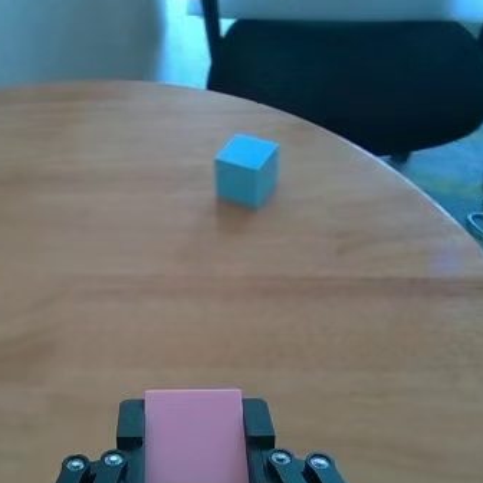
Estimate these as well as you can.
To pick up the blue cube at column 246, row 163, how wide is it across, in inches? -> 1.5 in
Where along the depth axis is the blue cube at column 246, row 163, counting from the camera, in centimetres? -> 33.9 cm
